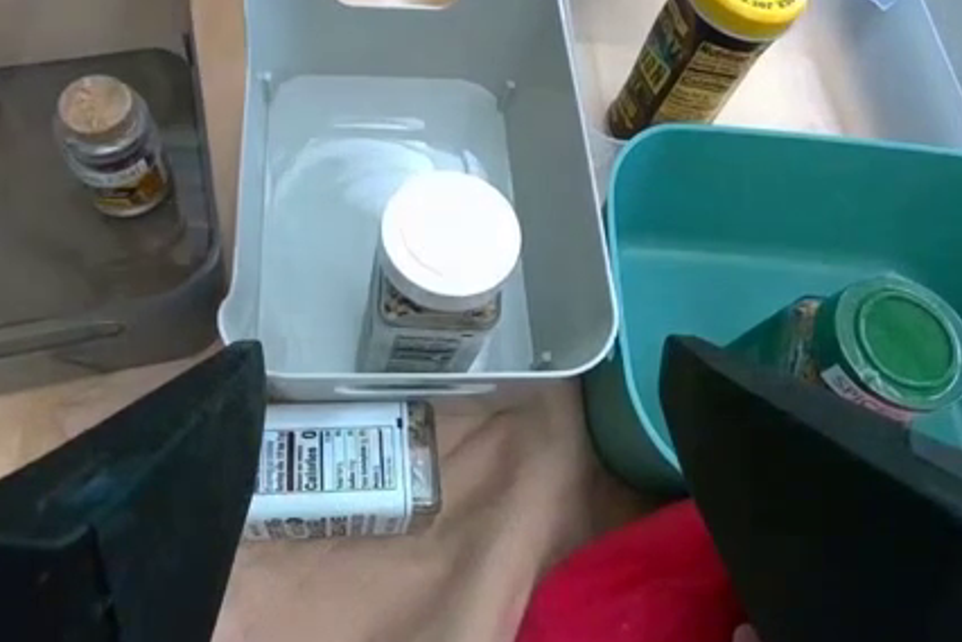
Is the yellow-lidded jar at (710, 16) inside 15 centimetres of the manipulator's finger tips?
No.

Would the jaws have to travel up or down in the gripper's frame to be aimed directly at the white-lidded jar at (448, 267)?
Down.

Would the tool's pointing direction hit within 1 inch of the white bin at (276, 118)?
No.

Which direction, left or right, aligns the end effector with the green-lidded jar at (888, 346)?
Right.

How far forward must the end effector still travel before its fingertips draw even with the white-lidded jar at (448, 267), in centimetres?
11.7 centimetres.

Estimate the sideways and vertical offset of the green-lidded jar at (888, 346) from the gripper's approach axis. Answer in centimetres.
Right by 14.7 centimetres; down by 5.1 centimetres.

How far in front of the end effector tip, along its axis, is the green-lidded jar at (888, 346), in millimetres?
108 millimetres.

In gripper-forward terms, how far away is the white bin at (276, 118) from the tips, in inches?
11.1 inches.

